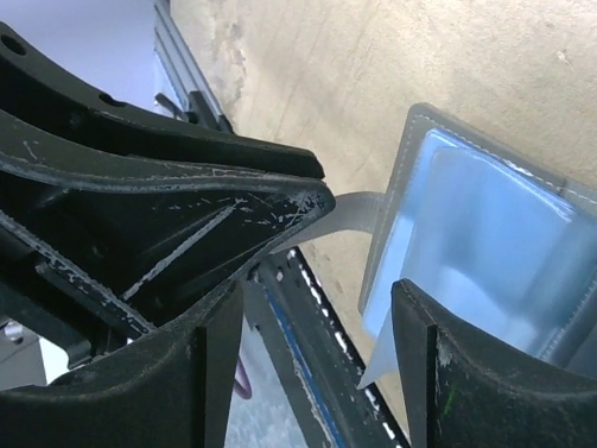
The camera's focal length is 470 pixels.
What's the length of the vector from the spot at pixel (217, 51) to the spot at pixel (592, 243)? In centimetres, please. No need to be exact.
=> 36 centimetres
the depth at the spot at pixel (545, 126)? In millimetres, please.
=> 137 millimetres
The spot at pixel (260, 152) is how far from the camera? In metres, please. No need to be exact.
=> 0.18 metres
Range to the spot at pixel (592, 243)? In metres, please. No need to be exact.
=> 0.12 metres
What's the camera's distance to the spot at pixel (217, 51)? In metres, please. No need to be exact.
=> 0.42 metres
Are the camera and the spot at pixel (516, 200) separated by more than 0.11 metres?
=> Yes
